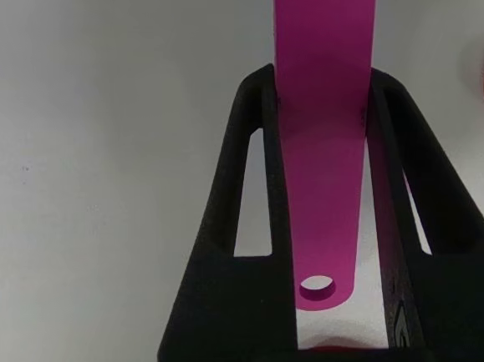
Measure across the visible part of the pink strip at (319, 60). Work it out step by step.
Physical size: about 2.0 cm
Endpoints: (275, 60), (370, 60)
Size in pixels = 370 - 275 = 95 px
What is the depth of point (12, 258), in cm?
15.8
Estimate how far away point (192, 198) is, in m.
0.154
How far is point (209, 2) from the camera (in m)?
0.140
